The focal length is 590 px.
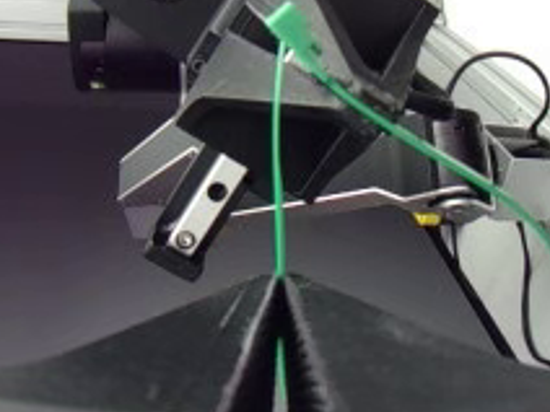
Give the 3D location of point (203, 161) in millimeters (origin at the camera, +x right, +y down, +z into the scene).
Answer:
(-23, -14, 192)

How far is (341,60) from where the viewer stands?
10.4 cm

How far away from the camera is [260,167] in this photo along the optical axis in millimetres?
172

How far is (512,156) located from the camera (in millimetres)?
440

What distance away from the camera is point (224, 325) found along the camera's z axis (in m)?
0.078

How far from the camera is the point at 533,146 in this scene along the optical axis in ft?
1.491

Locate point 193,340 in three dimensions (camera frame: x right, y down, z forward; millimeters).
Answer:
(-10, 16, 69)

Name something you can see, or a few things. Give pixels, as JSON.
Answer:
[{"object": "tie", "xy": [278, 148]}]

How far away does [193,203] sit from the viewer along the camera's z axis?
18.9 centimetres

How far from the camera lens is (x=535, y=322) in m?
0.526

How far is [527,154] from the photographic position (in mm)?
445
